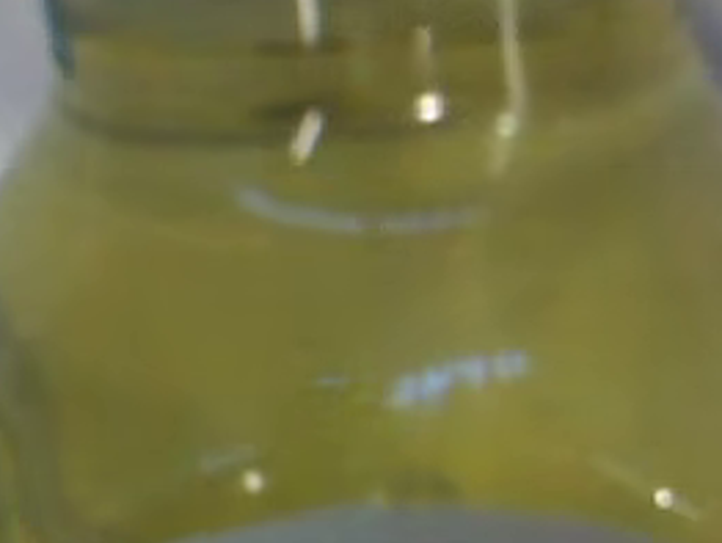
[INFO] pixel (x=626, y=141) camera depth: 0.123 m
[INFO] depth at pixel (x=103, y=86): 0.124 m
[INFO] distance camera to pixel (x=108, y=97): 0.124 m
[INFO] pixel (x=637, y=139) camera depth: 0.123 m
